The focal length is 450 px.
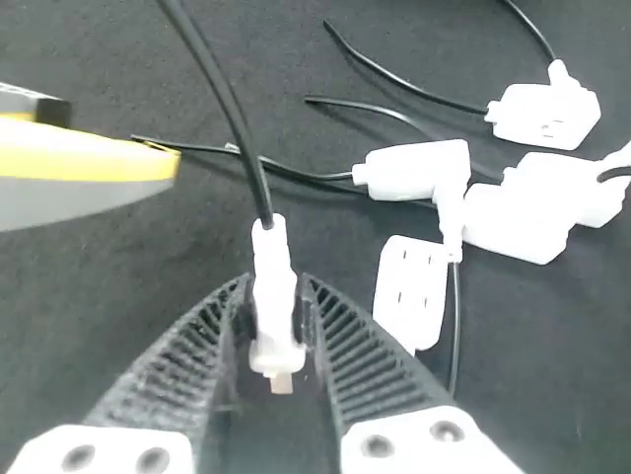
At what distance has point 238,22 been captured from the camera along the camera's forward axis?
1.003 feet

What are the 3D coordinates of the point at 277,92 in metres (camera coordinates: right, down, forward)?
(-0.020, -0.086, 0.279)

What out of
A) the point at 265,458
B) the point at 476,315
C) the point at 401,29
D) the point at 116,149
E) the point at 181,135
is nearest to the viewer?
the point at 116,149

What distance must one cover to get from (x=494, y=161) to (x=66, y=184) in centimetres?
22.1

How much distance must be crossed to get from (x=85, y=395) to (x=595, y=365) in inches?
9.13

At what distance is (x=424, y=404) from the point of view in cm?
8.3

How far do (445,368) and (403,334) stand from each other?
29 mm

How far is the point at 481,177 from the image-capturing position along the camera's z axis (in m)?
0.251

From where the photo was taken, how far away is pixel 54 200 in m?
0.114

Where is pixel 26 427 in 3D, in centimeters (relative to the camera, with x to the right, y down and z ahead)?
(-12.2, 8.5, 19.3)

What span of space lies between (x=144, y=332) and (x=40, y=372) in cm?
4.8

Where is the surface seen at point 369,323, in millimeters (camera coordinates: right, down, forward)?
(14, 22, 107)

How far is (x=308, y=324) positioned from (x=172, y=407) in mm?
46

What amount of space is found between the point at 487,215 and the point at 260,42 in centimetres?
18.4

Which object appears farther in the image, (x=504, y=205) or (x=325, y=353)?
(x=504, y=205)

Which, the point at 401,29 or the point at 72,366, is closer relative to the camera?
the point at 72,366

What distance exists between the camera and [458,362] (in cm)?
20.7

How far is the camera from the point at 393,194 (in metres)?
0.226

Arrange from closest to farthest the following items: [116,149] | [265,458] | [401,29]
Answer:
[116,149], [265,458], [401,29]

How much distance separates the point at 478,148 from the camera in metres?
0.261

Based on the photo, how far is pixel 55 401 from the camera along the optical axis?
0.198 m

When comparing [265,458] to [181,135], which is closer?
[265,458]

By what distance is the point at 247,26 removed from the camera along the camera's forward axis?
0.304 metres
